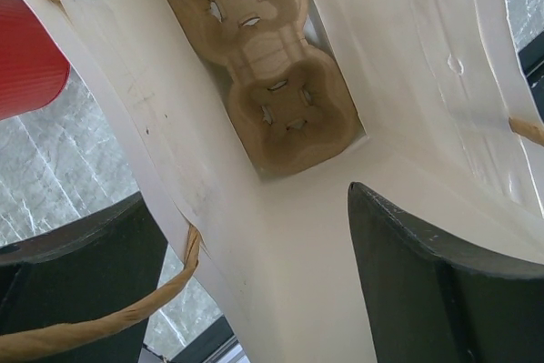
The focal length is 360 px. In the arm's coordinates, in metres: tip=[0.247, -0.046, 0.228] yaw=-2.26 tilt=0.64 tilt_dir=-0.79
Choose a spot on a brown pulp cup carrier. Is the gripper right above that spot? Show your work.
Brown pulp cup carrier: at (241, 4)
Where the gripper would land: (255, 116)
Offset right in the image ≈ -0.013 m
Offset up in the image ≈ 0.099 m
Image right, in the arm's axes = (cos(yaw), sin(yaw)) = (cos(-2.26), sin(-2.26)) = (-0.636, -0.772)
Image up, in the arm's axes = (-sin(yaw), cos(yaw)) = (0.772, -0.636)
Move = offset right × image right + offset up × image up = -0.013 × (-0.636, -0.772) + 0.099 × (0.772, -0.636) = (0.085, -0.053) m
Goal = tip + move = (0.247, -0.046) + (0.085, -0.053) = (0.332, -0.099) m
Length of the move = √(0.085² + (-0.053)²) = 0.100 m
Lined up (within 0.02 m)? 0.100 ≥ 0.02, so no
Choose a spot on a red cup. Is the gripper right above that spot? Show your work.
Red cup: at (26, 67)
Where the gripper would land: (255, 116)
Offset right in the image ≈ -0.179 m
Offset up in the image ≈ 0.044 m
Image right, in the arm's axes = (cos(yaw), sin(yaw)) = (cos(-2.26), sin(-2.26)) = (-0.636, -0.772)
Image up, in the arm's axes = (-sin(yaw), cos(yaw)) = (0.772, -0.636)
Move = offset right × image right + offset up × image up = -0.179 × (-0.636, -0.772) + 0.044 × (0.772, -0.636) = (0.148, 0.110) m
Goal = tip + move = (0.247, -0.046) + (0.148, 0.110) = (0.395, 0.064) m
Length of the move = √(0.148² + 0.110²) = 0.184 m
Lined up (within 0.02 m)? 0.184 ≥ 0.02, so no
